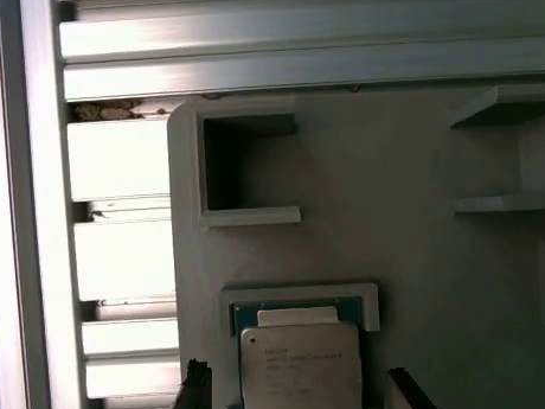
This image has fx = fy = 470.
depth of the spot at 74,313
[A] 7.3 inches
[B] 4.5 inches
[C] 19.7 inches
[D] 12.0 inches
A
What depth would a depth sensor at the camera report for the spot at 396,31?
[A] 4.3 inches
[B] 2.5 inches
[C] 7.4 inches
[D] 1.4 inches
C
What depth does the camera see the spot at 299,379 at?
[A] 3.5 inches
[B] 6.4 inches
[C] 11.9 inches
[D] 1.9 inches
B
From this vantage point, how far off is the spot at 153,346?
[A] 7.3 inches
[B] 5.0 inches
A
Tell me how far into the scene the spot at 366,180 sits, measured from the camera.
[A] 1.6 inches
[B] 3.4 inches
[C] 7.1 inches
C
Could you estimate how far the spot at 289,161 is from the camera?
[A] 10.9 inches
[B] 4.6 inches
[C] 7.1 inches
C
